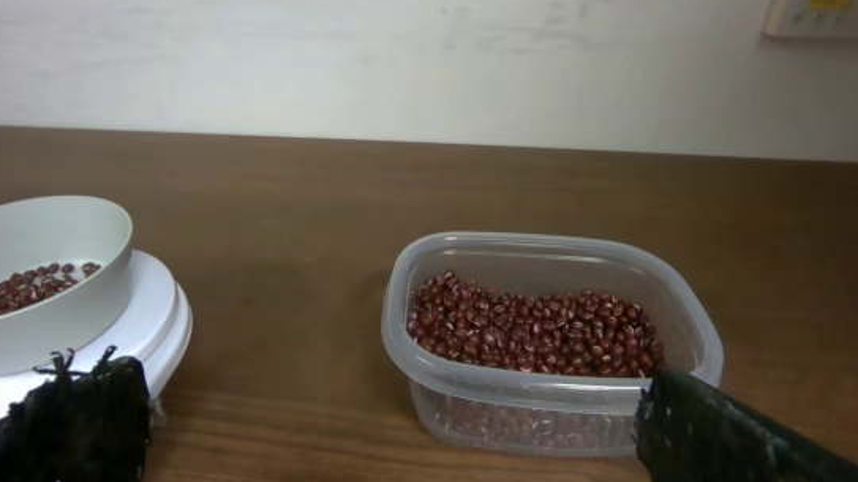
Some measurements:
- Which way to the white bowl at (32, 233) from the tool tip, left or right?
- left
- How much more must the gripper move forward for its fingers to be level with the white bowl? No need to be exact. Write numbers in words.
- two hundred thirteen millimetres
